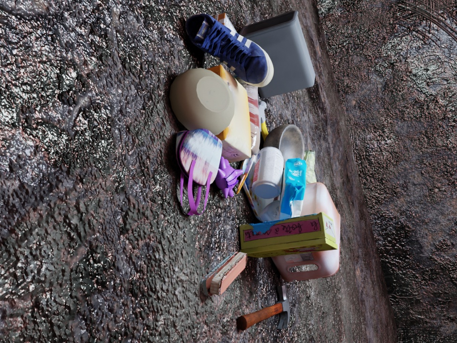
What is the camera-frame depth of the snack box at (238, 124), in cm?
106.1
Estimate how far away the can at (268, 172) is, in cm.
120.0
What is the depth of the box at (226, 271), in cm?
94.9
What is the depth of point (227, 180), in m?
0.992
